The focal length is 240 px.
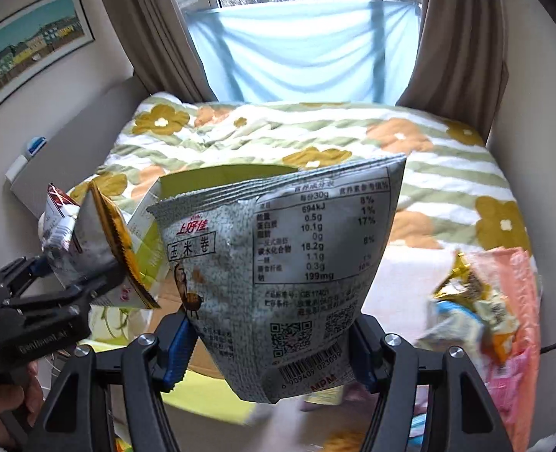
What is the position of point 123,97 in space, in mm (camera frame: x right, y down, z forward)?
(-925, -791, 1041)

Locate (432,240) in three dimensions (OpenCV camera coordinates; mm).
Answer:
(422, 37, 541)

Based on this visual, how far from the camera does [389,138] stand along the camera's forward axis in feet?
2.69

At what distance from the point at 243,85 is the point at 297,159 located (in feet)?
2.95

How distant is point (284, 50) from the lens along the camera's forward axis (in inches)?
42.84

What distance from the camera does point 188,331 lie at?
88 mm

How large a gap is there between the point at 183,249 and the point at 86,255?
10.1 cm

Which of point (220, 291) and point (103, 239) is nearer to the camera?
point (220, 291)

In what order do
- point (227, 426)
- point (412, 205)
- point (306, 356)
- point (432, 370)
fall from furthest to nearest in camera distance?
point (412, 205)
point (227, 426)
point (306, 356)
point (432, 370)

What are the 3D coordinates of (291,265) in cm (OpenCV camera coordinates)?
(0.4, 1.3, 7.4)

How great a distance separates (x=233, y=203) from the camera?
0.273 ft

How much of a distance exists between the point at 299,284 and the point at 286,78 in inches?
58.44

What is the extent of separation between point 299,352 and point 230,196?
2.57 inches

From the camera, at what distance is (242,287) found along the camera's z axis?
0.08 metres

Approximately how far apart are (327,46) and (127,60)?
1.27 meters

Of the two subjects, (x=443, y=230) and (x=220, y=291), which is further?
(x=443, y=230)

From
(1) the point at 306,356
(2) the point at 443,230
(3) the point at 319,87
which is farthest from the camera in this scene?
(3) the point at 319,87

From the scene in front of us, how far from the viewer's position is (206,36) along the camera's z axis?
1.05 metres

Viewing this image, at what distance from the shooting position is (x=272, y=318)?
0.251 ft

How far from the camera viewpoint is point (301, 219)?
0.07 meters

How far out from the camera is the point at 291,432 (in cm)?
20.8

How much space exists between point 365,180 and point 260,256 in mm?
41

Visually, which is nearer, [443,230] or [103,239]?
[103,239]
